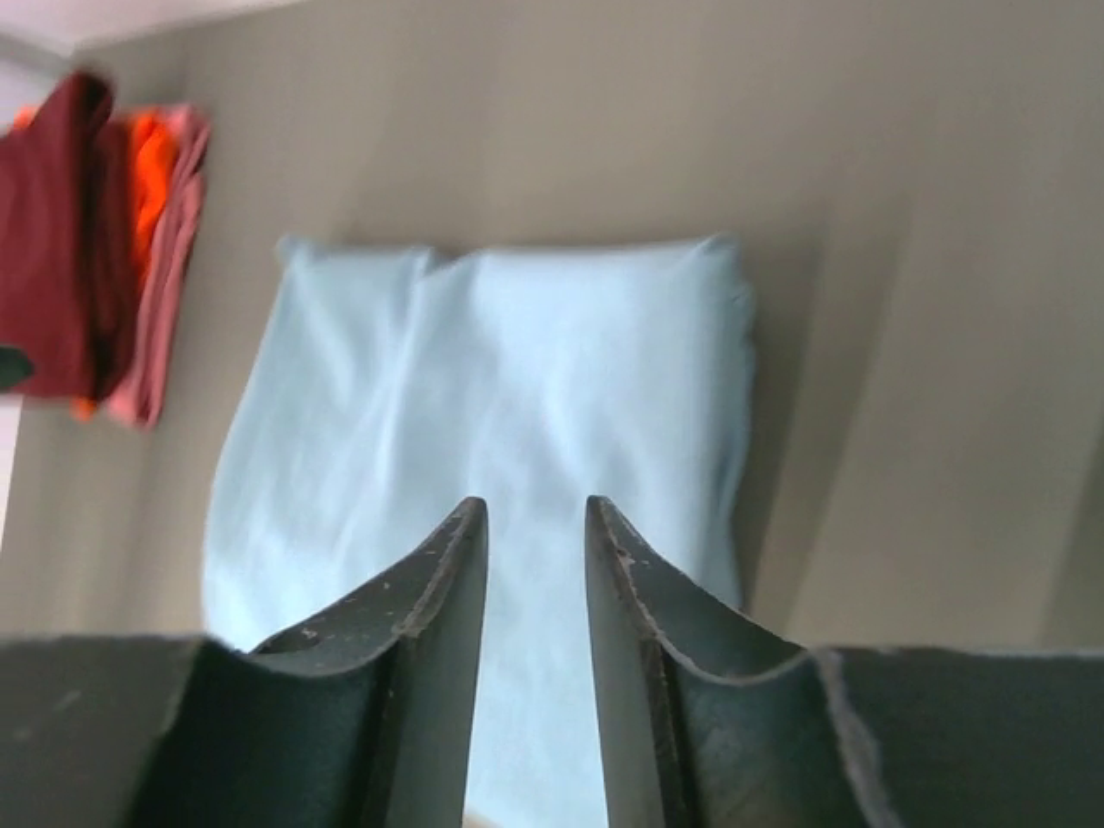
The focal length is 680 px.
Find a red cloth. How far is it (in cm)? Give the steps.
Position in the image: (66, 271)
Endpoints: (68, 395), (69, 76)
Span in the image = √((69 − 68)² + (395 − 76)²) = 319 px
Real span ≈ 20.8 cm
Depth = focal length × real span / span in the image = 680 × 20.8 / 319 = 44.3 cm
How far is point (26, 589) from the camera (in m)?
0.606
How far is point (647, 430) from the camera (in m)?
0.219
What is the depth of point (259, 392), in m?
0.337
